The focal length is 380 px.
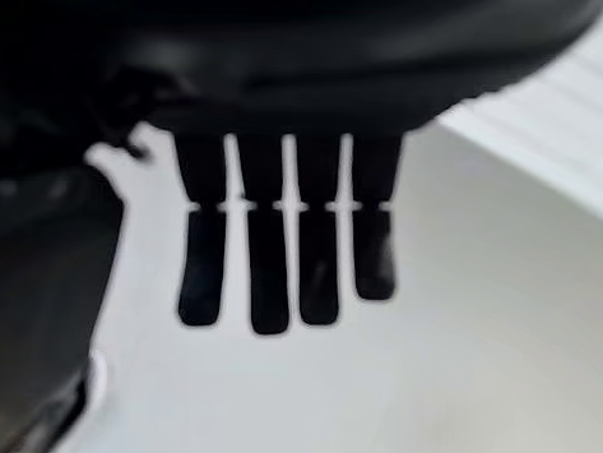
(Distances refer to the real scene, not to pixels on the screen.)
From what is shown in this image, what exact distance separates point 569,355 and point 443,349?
188mm

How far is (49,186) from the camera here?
68 millimetres

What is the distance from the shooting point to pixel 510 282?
1.997 feet

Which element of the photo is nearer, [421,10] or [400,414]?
[421,10]

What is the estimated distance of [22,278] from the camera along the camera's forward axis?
0.07 metres

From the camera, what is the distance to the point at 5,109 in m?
0.06

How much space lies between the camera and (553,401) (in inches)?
20.76

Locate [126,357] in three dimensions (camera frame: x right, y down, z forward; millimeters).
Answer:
(-251, 189, 564)

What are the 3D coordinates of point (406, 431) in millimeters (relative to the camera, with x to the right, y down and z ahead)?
(140, 275, 518)

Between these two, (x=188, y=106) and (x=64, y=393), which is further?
(x=64, y=393)

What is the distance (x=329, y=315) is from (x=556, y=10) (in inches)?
3.43

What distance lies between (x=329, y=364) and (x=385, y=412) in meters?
0.10

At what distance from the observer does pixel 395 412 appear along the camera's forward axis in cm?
52.6

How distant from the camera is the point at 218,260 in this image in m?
0.11

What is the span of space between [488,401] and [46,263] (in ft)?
1.95

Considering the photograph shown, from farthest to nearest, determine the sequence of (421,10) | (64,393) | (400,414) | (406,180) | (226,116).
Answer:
(406,180) > (400,414) > (64,393) > (226,116) > (421,10)

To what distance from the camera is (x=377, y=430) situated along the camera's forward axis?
52.3 centimetres

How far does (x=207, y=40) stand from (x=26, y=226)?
0.04 m

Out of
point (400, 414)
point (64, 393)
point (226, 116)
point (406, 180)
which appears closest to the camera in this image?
point (226, 116)

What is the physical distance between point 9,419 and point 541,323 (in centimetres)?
66.0

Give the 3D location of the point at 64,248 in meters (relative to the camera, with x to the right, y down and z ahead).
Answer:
(-0.044, 0.004, 0.072)

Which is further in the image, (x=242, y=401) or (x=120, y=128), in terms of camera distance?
(x=242, y=401)

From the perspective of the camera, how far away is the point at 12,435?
97mm
